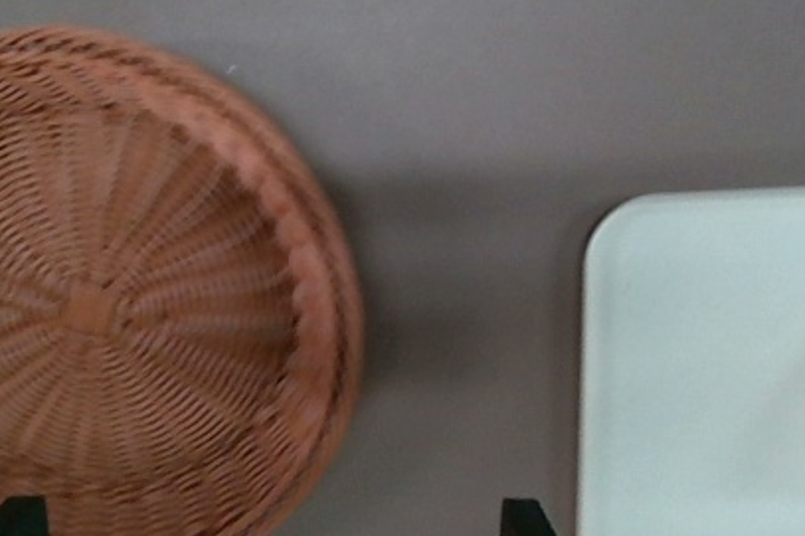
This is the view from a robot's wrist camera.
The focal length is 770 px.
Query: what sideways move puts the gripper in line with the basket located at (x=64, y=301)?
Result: Left 13.8 cm
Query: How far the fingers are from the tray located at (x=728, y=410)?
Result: 35.7 cm
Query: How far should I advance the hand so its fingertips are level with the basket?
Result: 26.3 cm
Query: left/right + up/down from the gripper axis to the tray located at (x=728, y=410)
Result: Right 23.5 cm, down 7.6 cm
